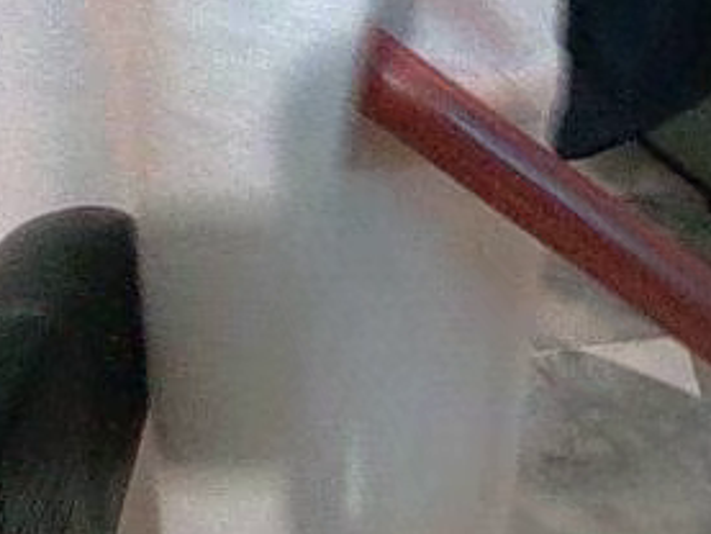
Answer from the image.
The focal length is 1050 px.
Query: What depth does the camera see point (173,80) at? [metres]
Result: Maybe 0.090 m.
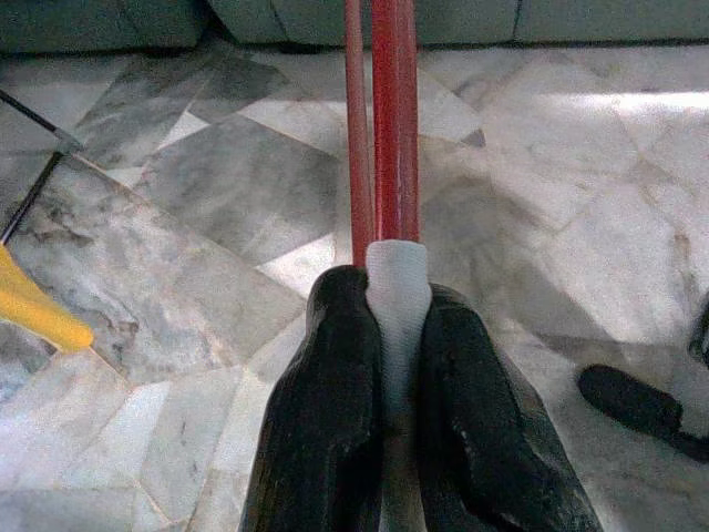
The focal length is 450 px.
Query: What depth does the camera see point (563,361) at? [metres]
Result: Maybe 0.696 m.
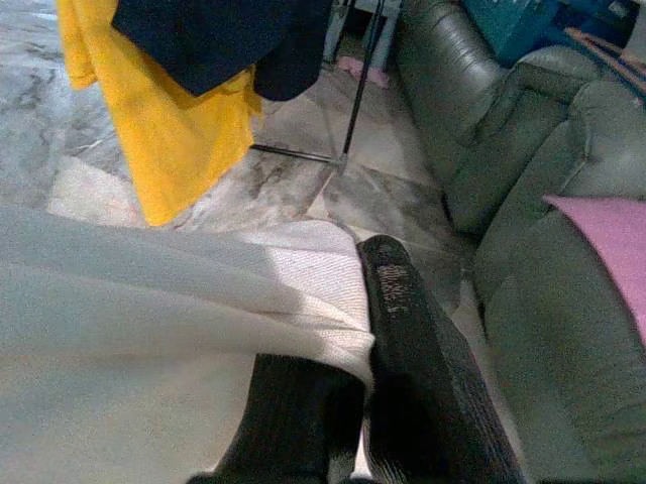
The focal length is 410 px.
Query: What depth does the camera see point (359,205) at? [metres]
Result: Maybe 1.160 m.
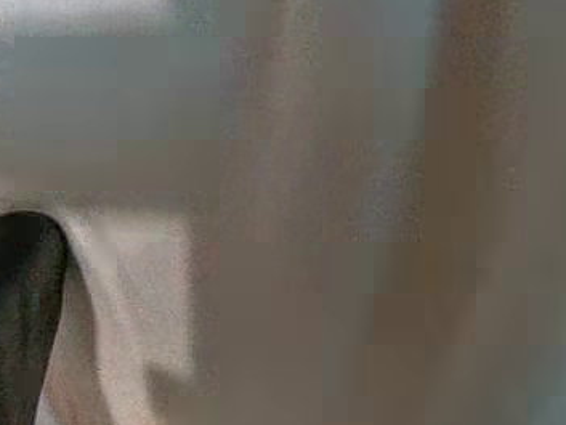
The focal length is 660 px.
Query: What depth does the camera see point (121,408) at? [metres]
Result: Maybe 0.102 m.
